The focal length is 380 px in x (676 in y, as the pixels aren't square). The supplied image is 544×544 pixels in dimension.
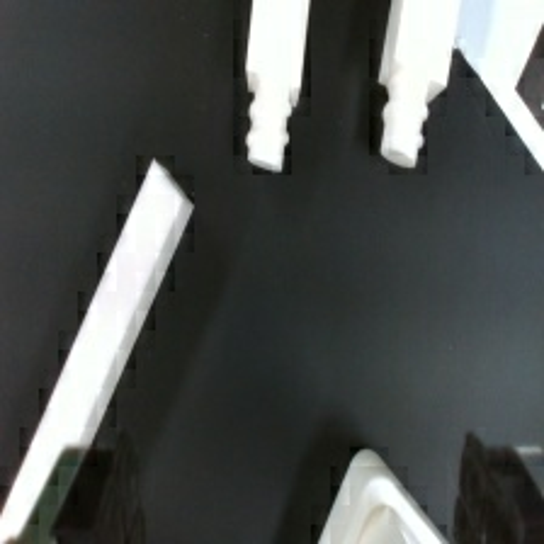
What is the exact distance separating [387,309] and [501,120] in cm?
9.7

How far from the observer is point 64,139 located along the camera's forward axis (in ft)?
0.766

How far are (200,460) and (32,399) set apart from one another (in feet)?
0.341

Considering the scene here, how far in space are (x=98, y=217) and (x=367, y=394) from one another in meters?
0.177

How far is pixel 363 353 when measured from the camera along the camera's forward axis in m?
0.240

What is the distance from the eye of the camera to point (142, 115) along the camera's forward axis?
23.4 centimetres

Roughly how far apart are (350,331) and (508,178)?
0.369 ft

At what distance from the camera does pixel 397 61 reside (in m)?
0.209

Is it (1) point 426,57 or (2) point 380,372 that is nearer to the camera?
(1) point 426,57

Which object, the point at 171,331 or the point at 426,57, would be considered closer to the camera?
the point at 426,57

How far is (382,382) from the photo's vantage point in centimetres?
24.1

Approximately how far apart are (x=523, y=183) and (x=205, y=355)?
8.18 inches

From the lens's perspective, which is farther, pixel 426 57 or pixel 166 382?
pixel 166 382

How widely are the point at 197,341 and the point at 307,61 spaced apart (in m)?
0.118

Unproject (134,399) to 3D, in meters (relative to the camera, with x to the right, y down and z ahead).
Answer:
(-0.087, 0.046, 0.237)

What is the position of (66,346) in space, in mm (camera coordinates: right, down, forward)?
(-128, 27, 235)

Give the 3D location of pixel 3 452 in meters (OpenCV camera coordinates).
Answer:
(-0.167, 0.064, 0.235)

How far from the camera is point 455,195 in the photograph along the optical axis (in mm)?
240

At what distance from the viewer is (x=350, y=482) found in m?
0.237

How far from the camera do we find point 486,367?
9.56 inches

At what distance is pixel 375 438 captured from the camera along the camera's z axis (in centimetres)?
24.1
